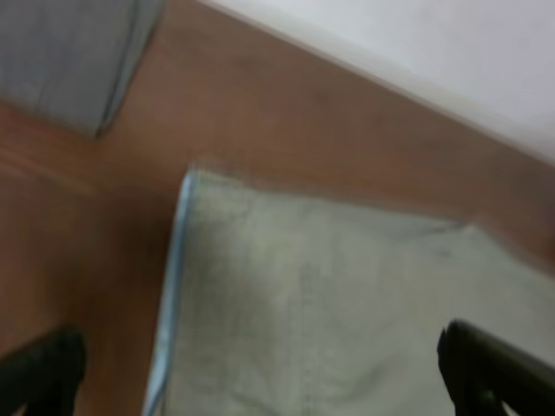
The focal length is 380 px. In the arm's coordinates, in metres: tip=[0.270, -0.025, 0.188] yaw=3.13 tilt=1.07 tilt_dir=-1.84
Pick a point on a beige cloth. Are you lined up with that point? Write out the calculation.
Beige cloth: at (327, 283)
Where the gripper would land if lowered vertically: (135, 401)
Gap right in the image ≈ 0.161 m
Gap up in the image ≈ 0.109 m
Image right, in the arm's axes = (cos(yaw), sin(yaw)) = (cos(3.13), sin(3.13)) = (-1.000, 0.012)
Image up, in the arm's axes = (-sin(yaw), cos(yaw)) = (-0.012, -1.000)
Move = gap right × image right + gap up × image up = 0.161 × (-1.000, 0.012) + 0.109 × (-0.012, -1.000) = (-0.162, -0.107) m
New position = tip + move = (0.270, -0.025) + (-0.162, -0.107) = (0.108, -0.132) m
Length of the move = √((-0.162)² + (-0.107)²) = 0.194 m
Lined up (within 0.02 m)? 0.194 ≥ 0.02, so no
